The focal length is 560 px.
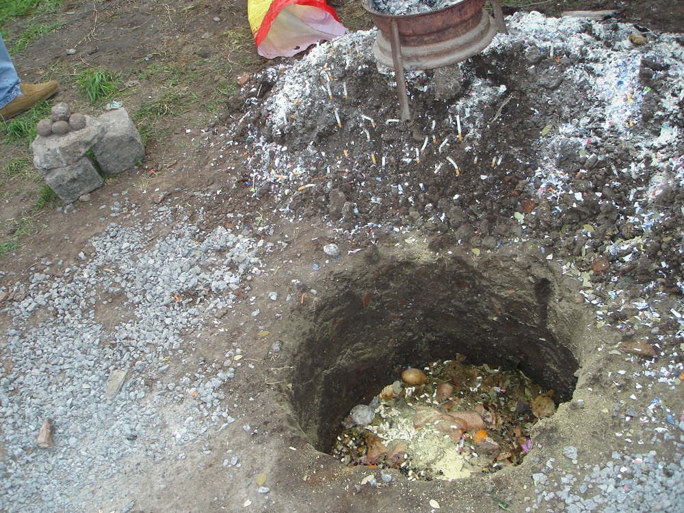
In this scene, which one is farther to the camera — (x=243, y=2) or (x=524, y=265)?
(x=243, y=2)

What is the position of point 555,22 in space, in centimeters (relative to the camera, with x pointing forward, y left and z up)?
(425, -160, 176)

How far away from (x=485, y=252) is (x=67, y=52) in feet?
17.4

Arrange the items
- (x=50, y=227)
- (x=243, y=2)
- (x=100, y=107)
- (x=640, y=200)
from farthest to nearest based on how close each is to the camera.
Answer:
(x=243, y=2)
(x=100, y=107)
(x=50, y=227)
(x=640, y=200)

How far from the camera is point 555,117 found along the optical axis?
3840mm

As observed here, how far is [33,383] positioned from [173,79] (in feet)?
11.0

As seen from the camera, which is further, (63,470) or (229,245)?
(229,245)

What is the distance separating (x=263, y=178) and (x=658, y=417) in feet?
9.97

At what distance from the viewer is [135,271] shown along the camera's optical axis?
399 cm

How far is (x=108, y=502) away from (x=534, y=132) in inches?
135

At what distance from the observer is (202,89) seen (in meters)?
5.43

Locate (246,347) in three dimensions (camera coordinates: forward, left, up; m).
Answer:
(3.46, 0.59, -0.56)

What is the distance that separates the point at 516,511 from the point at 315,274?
1850 millimetres

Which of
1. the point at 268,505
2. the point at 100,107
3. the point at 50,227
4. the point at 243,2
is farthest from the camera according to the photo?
the point at 243,2

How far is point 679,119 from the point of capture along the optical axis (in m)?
3.57

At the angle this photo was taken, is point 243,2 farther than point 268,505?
Yes

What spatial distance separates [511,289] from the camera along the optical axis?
12.1 feet

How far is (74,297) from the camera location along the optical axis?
12.9 feet

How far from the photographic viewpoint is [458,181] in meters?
3.86

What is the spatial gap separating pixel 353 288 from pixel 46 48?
5.11 metres

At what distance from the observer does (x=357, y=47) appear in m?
4.44

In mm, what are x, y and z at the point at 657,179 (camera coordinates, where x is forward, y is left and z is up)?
(3473, -1943, 474)

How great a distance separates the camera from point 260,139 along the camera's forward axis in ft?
15.0
